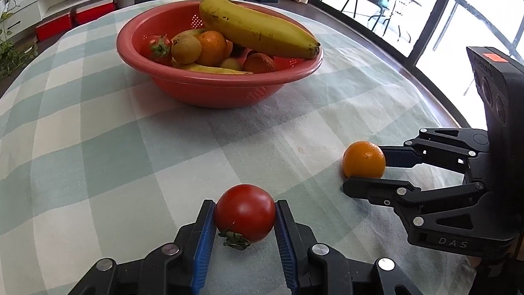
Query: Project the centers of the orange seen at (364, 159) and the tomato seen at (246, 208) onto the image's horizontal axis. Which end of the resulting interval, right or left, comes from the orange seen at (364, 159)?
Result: right
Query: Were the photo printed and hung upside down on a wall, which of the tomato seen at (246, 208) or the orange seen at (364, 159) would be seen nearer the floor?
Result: the orange
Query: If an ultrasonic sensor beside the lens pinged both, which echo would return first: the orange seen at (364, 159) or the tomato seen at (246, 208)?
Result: the tomato
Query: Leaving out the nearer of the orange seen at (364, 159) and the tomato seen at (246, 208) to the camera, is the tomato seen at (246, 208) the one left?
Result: no
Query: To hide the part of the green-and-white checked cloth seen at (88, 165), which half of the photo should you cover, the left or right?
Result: left
